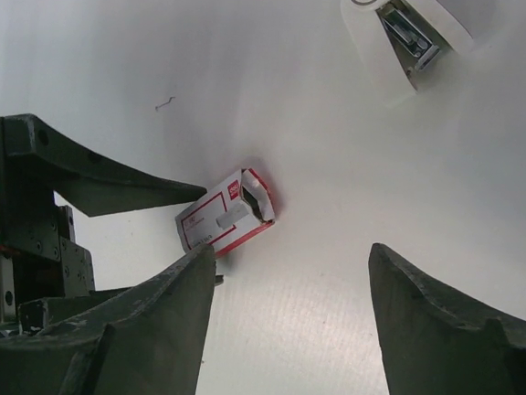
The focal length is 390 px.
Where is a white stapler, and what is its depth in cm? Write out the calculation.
Position in the image: (402, 25)
Endpoints: (359, 51), (443, 6)
Span in the image = √((443 - 359)² + (51 - 6)²) = 95 px
Real span ≈ 4.0 cm
Depth = focal length · real span / span in the image = 390 · 4.0 / 95 = 16.4 cm
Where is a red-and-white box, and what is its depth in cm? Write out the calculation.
Position in the image: (229, 215)
Endpoints: (209, 191), (241, 243)
Span in the image = √((241 - 209)² + (243 - 191)²) = 61 px
Real span ≈ 4.0 cm
Depth = focal length · real span / span in the image = 390 · 4.0 / 61 = 25.6 cm
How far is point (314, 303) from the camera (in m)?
0.231
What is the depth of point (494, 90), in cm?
17.7
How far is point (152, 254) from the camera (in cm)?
30.9
